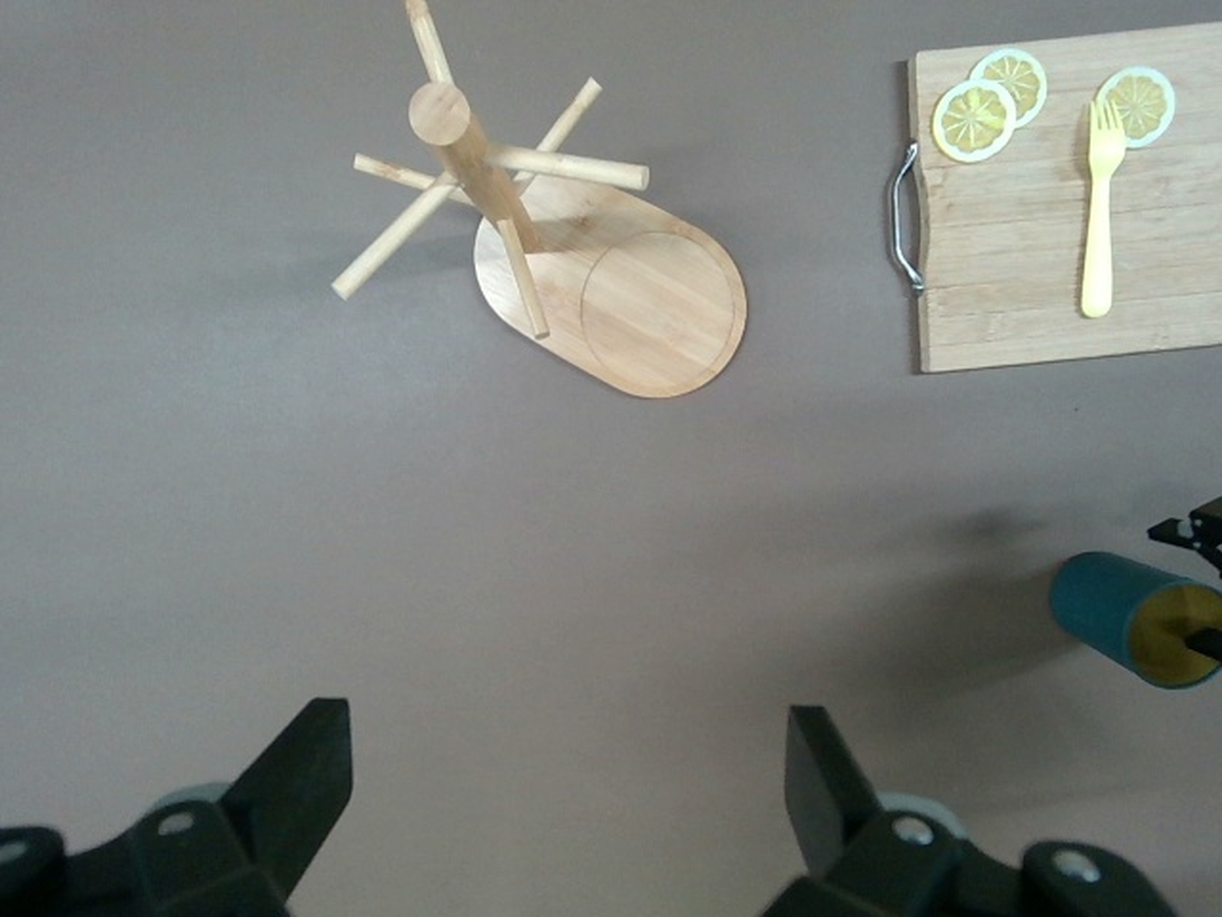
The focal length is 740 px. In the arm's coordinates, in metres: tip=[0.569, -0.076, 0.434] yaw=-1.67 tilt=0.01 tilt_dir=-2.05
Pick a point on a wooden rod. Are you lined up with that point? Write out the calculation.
Wooden rod: pixel (506, 228)
Where the gripper would land: (599, 493)
Gap right in the picture ~ -0.049 m
Gap up in the picture ~ 0.179 m
Picture right, in the arm's axes = (cos(yaw), sin(yaw)) = (cos(-1.67), sin(-1.67)) = (-0.099, -0.995)
Picture up, in the arm's axes = (-sin(yaw), cos(yaw)) = (0.995, -0.099)
Move = gap right * picture right + gap up * picture up = -0.049 * (-0.099, -0.995) + 0.179 * (0.995, -0.099) = (0.183, 0.031) m
New position = tip + move = (0.569, -0.076) + (0.183, 0.031) = (0.752, -0.045) m
Distance to move = sqrt(0.183**2 + 0.031**2) = 0.186 m
Lined up (within 0.02 m)? 0.186 >= 0.02, so no
